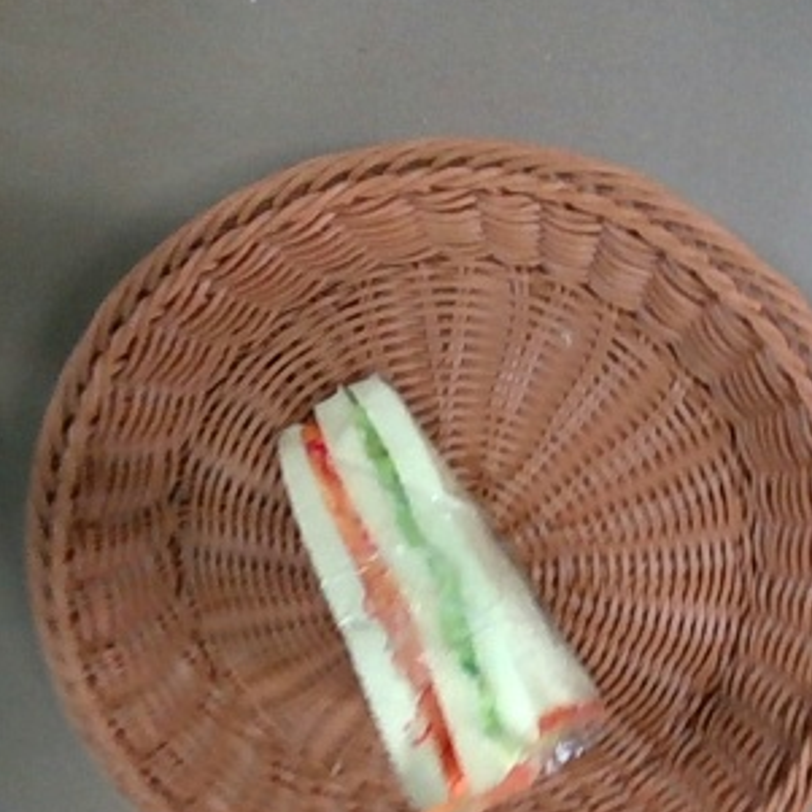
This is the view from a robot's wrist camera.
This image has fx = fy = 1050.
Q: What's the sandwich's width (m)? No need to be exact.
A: The sandwich has a width of 0.06m.
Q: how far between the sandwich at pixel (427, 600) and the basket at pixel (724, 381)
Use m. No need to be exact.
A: The real-world distance between the sandwich and the basket is approximately 0.13m.
